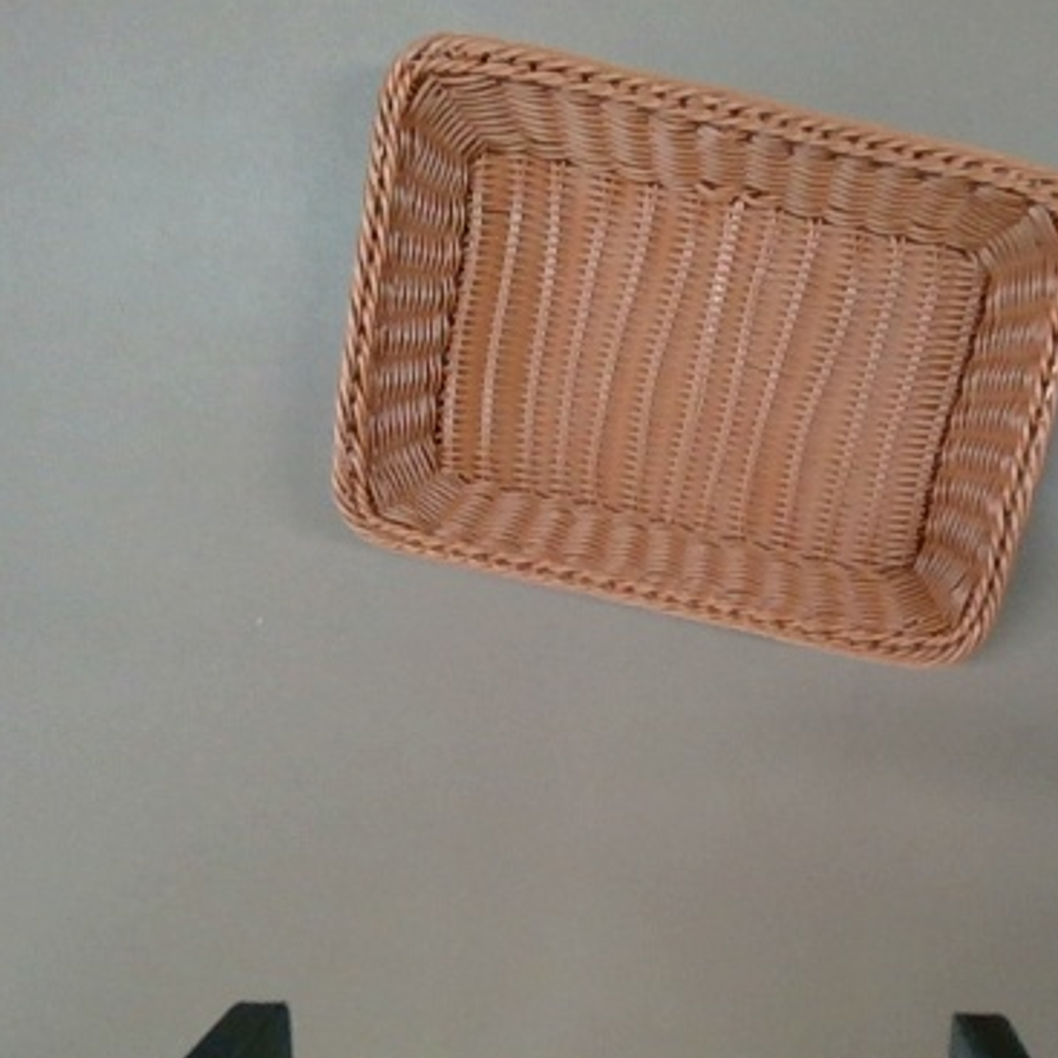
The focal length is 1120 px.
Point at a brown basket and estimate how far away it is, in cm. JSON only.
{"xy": [704, 353], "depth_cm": 59.7}
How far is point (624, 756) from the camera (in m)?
0.66
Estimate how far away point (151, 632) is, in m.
0.65
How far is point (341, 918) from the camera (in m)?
0.69
